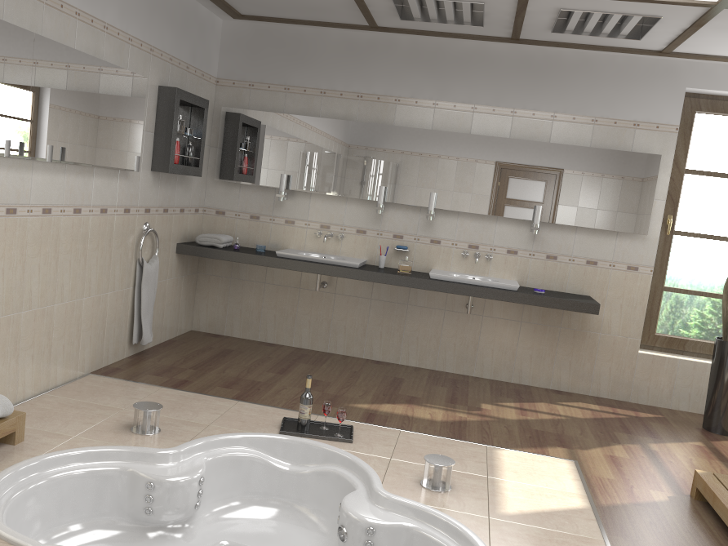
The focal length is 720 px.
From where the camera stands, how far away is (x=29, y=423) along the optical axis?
3.56 meters

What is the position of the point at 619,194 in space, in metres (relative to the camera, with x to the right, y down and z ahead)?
(1.92, -0.59, 5.49)

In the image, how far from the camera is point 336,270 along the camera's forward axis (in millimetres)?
5453

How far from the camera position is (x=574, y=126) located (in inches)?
220

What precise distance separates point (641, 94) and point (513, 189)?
1.16 m

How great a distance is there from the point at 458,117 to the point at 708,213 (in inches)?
81.0

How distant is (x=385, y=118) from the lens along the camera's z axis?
19.0 feet

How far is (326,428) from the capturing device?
13.3ft

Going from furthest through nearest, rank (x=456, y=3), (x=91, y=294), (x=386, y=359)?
(x=386, y=359), (x=456, y=3), (x=91, y=294)

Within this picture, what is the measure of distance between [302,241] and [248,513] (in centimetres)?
272

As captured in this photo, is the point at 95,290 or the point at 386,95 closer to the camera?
the point at 95,290

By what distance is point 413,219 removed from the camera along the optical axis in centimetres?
583

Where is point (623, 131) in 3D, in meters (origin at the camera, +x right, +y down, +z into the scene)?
(1.96, -1.06, 5.53)

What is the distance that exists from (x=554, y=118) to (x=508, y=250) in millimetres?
1057

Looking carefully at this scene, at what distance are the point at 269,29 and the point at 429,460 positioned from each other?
3.92m

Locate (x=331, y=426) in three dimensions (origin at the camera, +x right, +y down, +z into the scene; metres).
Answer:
(-0.18, 0.88, 4.11)

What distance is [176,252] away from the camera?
564 centimetres

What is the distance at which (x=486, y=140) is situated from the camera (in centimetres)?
561

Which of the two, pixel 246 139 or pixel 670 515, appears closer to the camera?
pixel 670 515

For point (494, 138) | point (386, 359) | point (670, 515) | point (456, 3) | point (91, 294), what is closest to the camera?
point (670, 515)

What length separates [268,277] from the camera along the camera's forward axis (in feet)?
19.9

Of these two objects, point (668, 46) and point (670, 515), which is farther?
point (668, 46)

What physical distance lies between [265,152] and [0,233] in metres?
2.70
